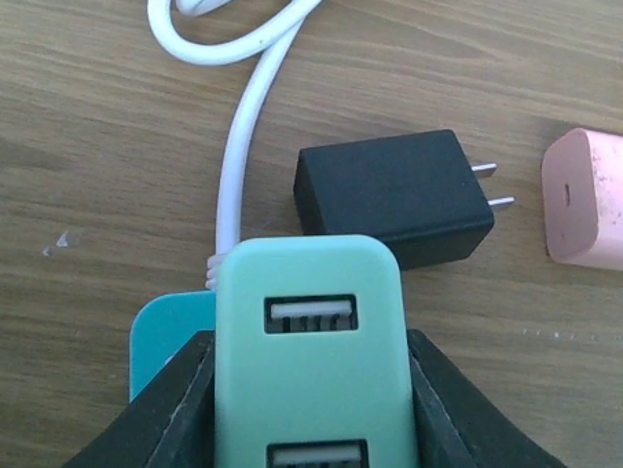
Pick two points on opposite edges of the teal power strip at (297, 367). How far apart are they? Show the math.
Physical span: about 2.6 cm
Opposite edges: (216, 367), (409, 367)
Span in the image = 409 - 216 = 193 px
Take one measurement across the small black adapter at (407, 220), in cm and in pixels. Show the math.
Physical span: about 3.8 cm
Opposite edges: (395, 137), (414, 267)
Span in the image = sqrt((414 - 395)^2 + (267 - 137)^2) = 131 px
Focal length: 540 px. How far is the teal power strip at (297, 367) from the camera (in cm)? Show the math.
Depth = focal length * physical span / span in the image = 540 * 2.6 / 193 = 7.3 cm
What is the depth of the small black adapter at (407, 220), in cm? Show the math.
Depth = focal length * physical span / span in the image = 540 * 3.8 / 131 = 15.7 cm
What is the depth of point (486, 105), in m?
0.200
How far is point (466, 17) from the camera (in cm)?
21.5
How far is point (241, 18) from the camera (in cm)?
19.7
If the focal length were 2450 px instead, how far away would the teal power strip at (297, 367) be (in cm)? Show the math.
Depth = focal length * physical span / span in the image = 2450 * 2.6 / 193 = 33.0 cm
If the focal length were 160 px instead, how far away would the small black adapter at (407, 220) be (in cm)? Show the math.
Depth = focal length * physical span / span in the image = 160 * 3.8 / 131 = 4.6 cm
